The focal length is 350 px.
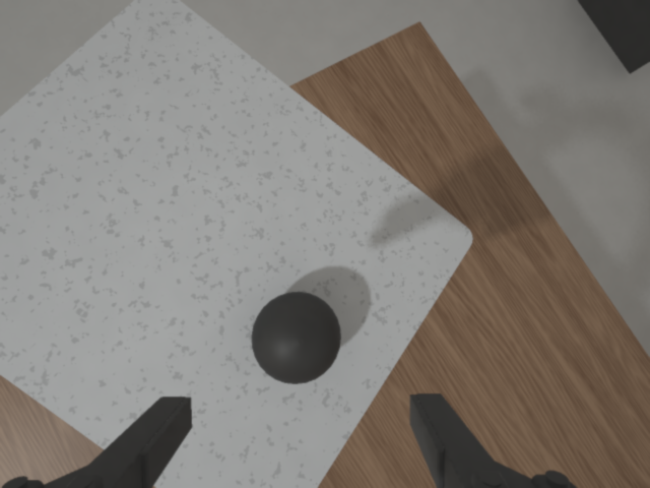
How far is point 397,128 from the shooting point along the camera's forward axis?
1.142ft

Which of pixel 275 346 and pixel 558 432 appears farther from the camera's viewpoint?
pixel 558 432

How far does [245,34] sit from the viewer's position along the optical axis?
1.12 metres

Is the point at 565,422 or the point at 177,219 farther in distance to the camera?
the point at 565,422

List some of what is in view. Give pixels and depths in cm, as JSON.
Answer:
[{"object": "ball", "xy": [296, 338], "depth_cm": 23.3}]

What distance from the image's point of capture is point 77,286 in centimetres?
27.7

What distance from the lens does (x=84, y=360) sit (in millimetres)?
270

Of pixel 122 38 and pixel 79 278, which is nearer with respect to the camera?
pixel 79 278

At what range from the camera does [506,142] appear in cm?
121.8

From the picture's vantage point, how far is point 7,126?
287mm

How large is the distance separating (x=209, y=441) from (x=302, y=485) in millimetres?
83

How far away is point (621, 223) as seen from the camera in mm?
1246

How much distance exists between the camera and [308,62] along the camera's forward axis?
3.736 feet

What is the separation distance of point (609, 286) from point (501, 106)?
72.8 cm

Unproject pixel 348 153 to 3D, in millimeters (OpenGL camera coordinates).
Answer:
(23, 87, -334)

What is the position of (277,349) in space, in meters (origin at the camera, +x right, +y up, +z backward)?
(-0.032, -0.071, -0.234)

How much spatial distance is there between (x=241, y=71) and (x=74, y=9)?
1111 mm

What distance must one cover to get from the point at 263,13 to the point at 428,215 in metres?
1.12
